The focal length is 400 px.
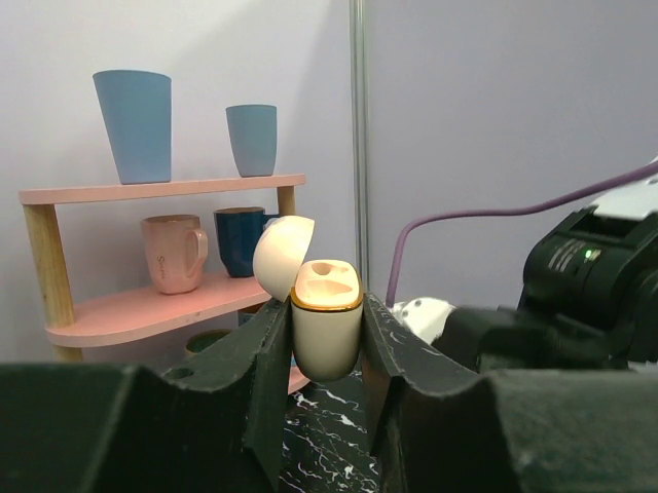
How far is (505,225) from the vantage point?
83.3cm

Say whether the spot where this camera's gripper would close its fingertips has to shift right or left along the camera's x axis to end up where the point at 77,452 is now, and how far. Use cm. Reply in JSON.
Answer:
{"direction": "left", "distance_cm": 1.7}

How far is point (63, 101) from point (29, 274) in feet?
0.86

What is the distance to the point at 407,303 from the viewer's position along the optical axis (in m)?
0.37

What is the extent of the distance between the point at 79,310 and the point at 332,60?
768 millimetres

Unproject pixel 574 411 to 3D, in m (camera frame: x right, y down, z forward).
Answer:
(0.020, 0.013, 0.032)

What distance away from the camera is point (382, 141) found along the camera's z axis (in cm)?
101.0

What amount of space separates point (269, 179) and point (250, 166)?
0.152 feet

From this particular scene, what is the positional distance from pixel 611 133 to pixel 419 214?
0.40 metres

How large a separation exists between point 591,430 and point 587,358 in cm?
23.2

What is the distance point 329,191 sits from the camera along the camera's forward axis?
1012 millimetres

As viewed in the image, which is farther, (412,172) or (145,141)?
(412,172)

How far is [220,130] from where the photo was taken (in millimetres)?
779

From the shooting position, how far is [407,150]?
0.97m

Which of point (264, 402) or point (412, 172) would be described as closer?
point (264, 402)

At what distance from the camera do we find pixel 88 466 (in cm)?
2.9

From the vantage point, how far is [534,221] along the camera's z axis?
793mm

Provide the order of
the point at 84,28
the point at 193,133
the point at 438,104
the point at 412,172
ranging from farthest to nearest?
the point at 412,172, the point at 438,104, the point at 193,133, the point at 84,28

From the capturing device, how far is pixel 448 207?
0.90 meters

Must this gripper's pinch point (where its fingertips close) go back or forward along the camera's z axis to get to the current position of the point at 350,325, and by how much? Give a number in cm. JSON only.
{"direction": "back", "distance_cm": 3.1}

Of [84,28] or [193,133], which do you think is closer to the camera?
[84,28]

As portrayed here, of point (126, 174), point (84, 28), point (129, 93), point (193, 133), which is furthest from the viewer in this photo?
point (193, 133)

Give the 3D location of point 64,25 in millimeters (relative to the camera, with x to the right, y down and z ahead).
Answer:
(-392, -332, 585)

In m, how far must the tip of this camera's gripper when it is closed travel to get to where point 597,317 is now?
0.19

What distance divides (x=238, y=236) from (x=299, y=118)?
394 mm

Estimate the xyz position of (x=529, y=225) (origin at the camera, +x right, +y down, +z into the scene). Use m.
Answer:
(0.400, -0.050, 0.799)

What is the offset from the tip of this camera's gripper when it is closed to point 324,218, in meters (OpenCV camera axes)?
(-0.013, -0.100, 0.860)
